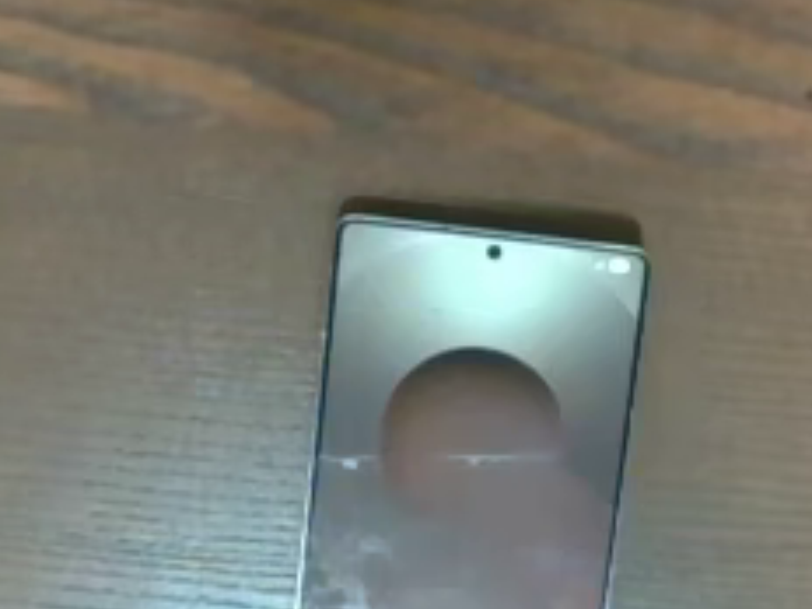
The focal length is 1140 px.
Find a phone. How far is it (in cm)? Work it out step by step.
Location: (481, 358)
Endpoints: (308, 526), (611, 560)
Apparent span = √((611 - 308)² + (560 - 526)²) = 305 px
Real span ≈ 7.7 cm
Depth = focal length × real span / apparent span = 1140 × 7.7 / 305 = 28.8 cm
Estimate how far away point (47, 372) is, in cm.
28.0
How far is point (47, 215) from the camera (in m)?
0.276
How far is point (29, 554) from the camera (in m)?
0.285
